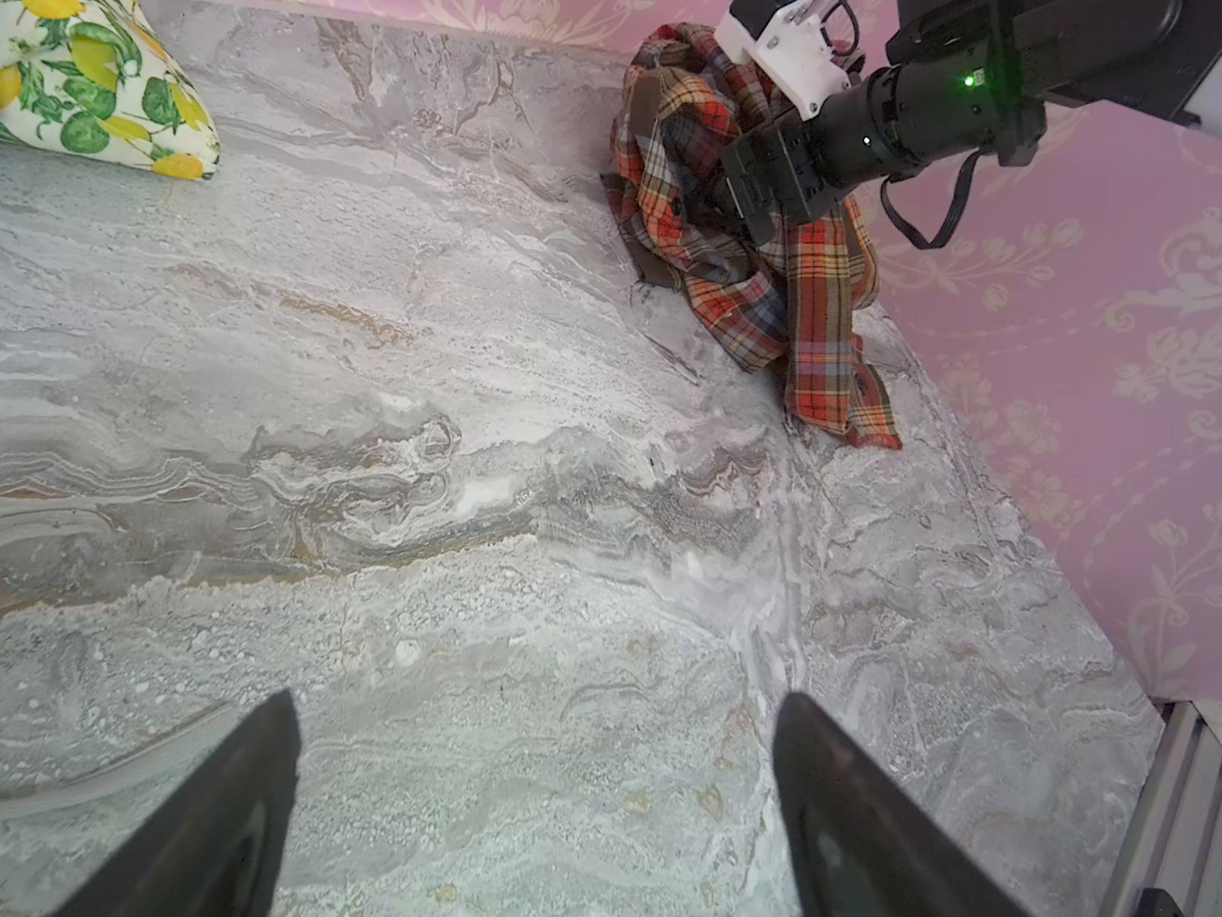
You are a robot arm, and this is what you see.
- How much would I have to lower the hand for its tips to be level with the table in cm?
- 19.2 centimetres
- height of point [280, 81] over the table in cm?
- 0.0 centimetres
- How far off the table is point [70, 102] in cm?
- 4.3 centimetres
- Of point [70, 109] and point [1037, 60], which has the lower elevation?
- Point [70, 109]
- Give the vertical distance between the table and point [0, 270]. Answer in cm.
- 0.0 centimetres
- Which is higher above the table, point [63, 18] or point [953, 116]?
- Point [953, 116]
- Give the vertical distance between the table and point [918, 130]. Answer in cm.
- 18.6 centimetres
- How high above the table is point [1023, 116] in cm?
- 22.1 centimetres
